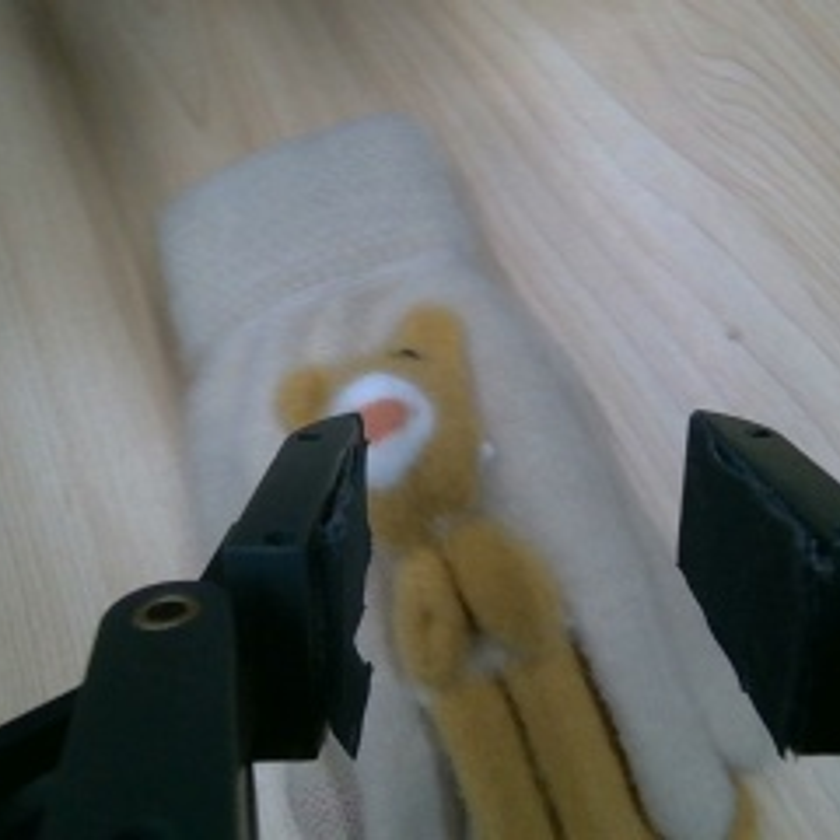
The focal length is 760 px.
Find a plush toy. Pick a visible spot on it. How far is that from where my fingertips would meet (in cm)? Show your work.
Where the fingertips would meet: at (521, 464), depth ≈ 11.2 cm
Plush toy: at (481, 621), depth ≈ 15.1 cm
Ahead = object depth - fingertip depth = 15.1 - 11.2 = 3.9 cm
Right of the fingertips ≈ -0.5 cm
Down from the fingertips ≈ 3.3 cm
Distance = √(ahead² + right² + down²) = √(3.9² + (-0.5)² + 3.3²) = 5.1 cm
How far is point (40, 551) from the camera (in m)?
0.20
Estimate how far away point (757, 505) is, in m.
0.08
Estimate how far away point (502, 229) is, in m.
0.22
